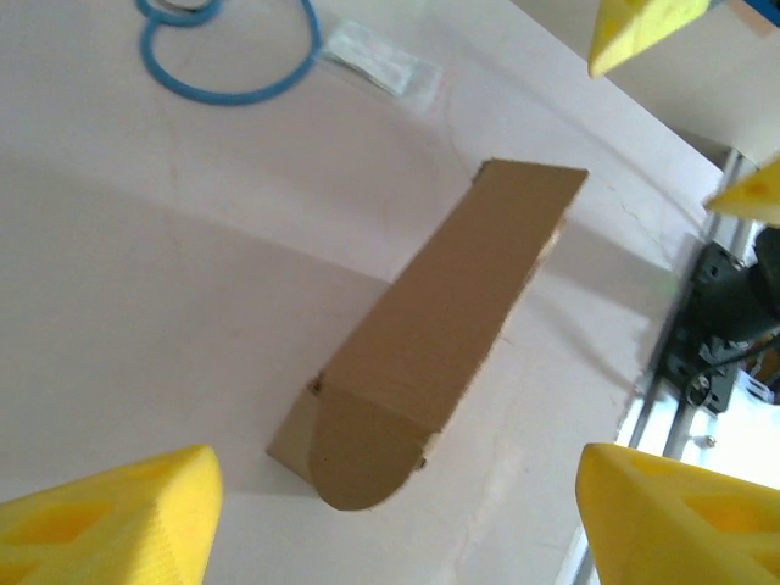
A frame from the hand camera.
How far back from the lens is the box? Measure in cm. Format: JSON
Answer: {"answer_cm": 16.9}
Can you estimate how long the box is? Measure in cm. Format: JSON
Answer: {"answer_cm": 17.2}
